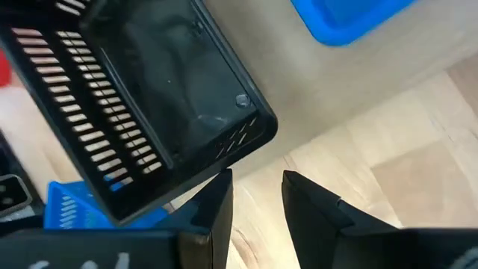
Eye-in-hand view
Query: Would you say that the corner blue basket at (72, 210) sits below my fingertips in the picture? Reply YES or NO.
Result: YES
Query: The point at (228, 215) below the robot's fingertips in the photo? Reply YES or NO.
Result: YES
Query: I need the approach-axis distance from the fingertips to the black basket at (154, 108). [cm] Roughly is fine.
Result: approximately 8 centimeters
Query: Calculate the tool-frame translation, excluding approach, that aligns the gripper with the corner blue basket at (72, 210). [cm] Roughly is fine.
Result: 18 centimeters to the left, 10 centimeters down
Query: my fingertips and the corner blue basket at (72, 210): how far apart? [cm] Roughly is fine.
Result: approximately 23 centimeters
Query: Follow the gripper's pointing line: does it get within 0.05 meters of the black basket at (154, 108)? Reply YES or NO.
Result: NO
